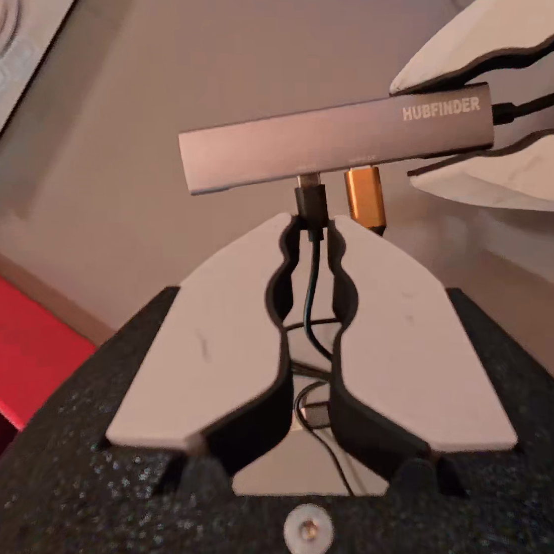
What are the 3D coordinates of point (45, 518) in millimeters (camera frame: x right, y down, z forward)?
(-30, 31, 59)

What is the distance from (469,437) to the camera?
63 mm

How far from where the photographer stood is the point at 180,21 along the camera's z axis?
303 millimetres

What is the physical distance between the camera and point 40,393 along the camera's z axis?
0.243 m

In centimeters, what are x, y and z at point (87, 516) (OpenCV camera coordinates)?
(-2.4, 3.1, 5.9)

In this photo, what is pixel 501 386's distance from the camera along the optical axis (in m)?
0.069

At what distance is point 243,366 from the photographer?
0.252 feet

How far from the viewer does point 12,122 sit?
38.0 centimetres

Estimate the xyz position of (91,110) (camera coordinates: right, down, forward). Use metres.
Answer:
(-0.148, -0.140, 0.340)

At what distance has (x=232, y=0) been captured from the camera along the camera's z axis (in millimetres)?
284

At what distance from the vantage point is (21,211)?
0.373m

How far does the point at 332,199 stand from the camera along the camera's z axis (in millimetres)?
252
